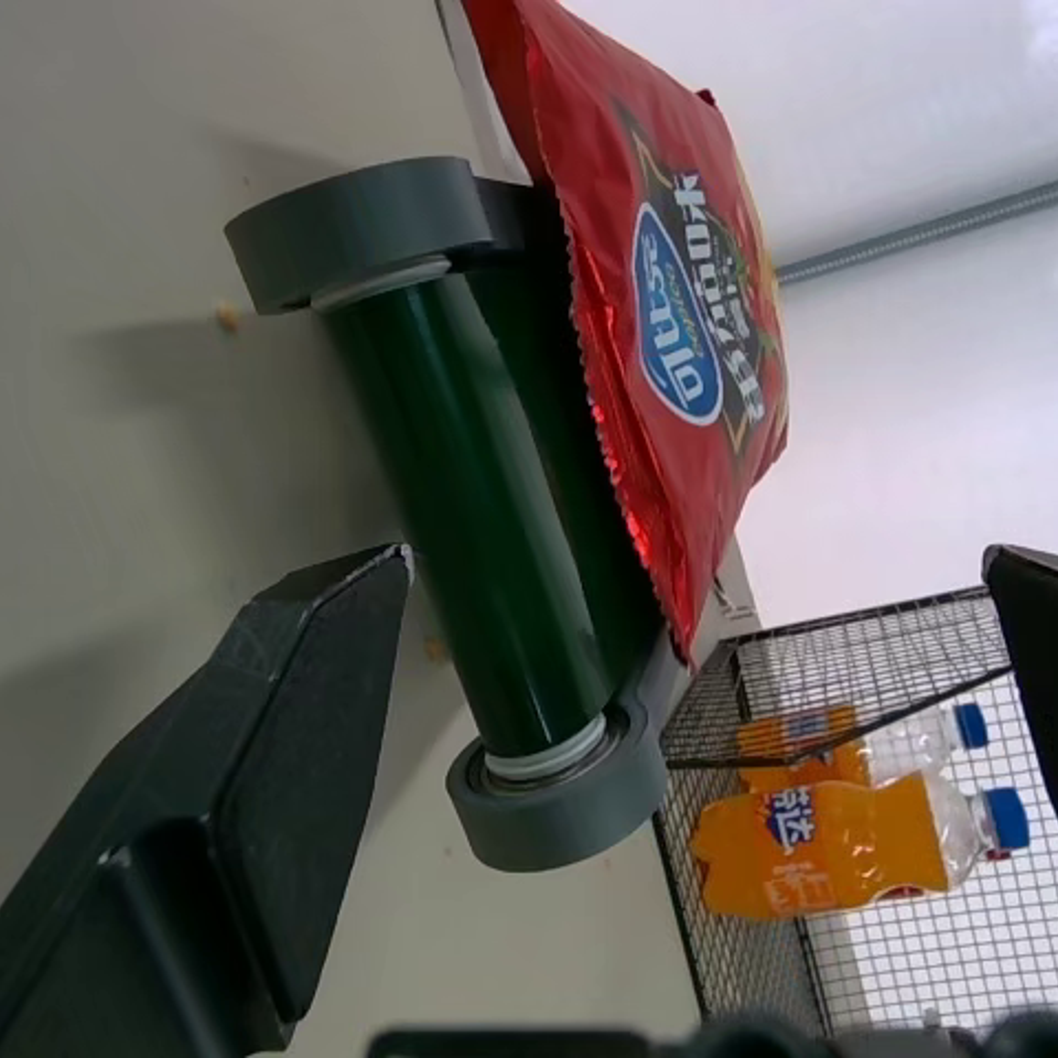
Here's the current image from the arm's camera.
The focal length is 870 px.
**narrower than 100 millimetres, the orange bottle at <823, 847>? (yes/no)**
yes

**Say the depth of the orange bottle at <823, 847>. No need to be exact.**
approximately 424 millimetres

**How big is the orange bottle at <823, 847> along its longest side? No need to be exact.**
approximately 158 millimetres

